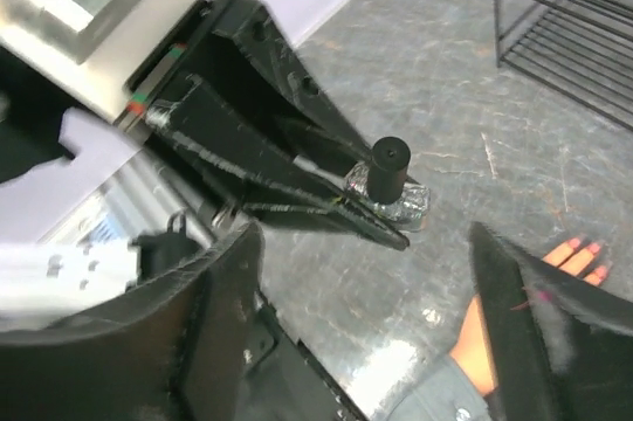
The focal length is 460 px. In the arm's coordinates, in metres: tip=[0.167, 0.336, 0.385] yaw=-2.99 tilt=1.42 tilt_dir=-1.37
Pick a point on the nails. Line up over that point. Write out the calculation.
Nails: pixel (592, 247)
Going straight down, the gripper lands at: (469, 373)
Gap right in the image ≈ 0.134 m
Gap up in the image ≈ 0.114 m
Image right, in the arm's axes = (cos(yaw), sin(yaw)) = (cos(-2.99), sin(-2.99)) = (-0.989, -0.151)
Image up, in the arm's axes = (-sin(yaw), cos(yaw)) = (0.151, -0.989)
Move = gap right · image right + gap up · image up = 0.134 · (-0.989, -0.151) + 0.114 · (0.151, -0.989) = (-0.115, -0.133) m
Goal = tip + move = (0.167, 0.336) + (-0.115, -0.133) = (0.052, 0.203) m
Distance to move = √((-0.115)² + (-0.133)²) = 0.176 m
Lined up to begin with (within 0.02 m)? 0.176 ≥ 0.02, so no
